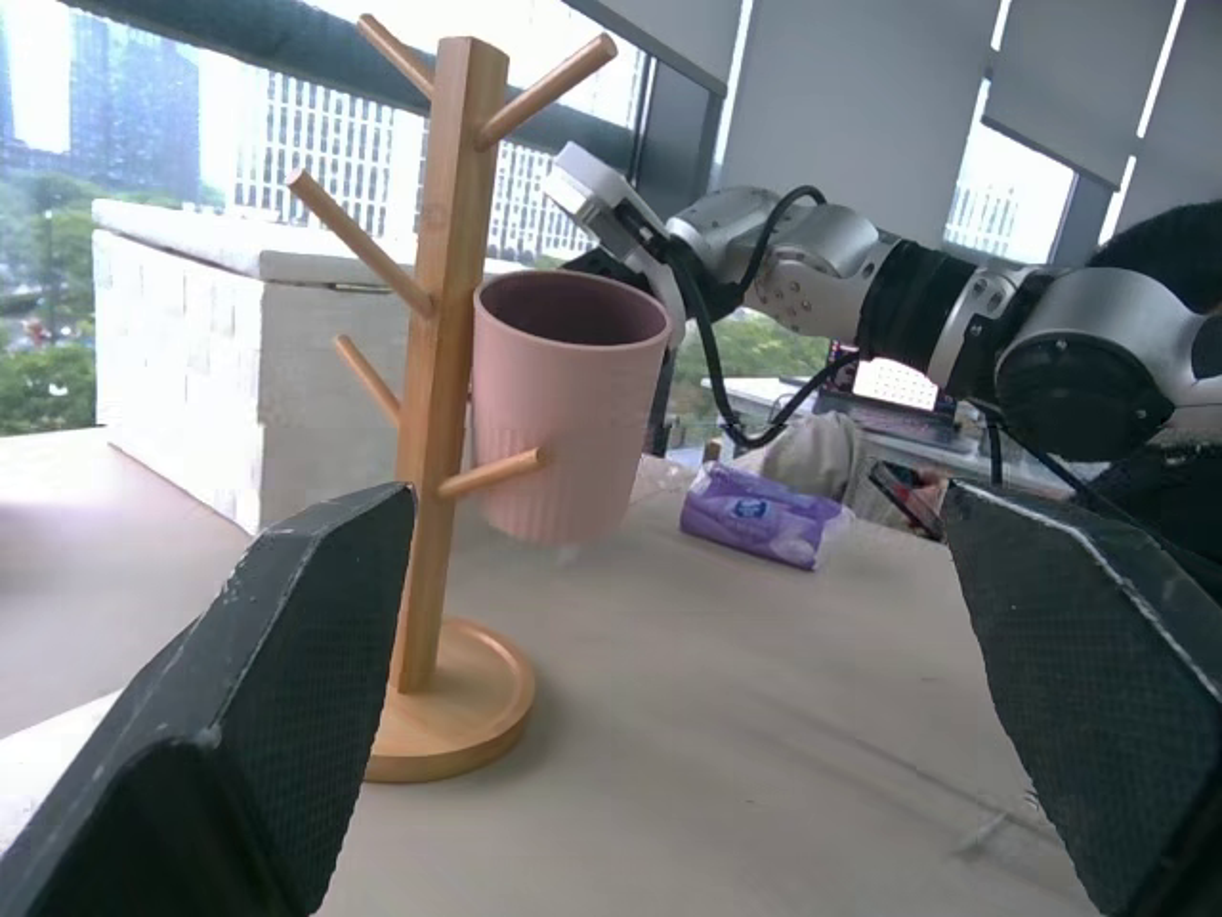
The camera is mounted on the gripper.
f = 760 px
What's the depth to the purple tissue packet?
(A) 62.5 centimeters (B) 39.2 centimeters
A
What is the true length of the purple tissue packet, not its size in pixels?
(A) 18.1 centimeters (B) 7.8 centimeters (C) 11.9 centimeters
C
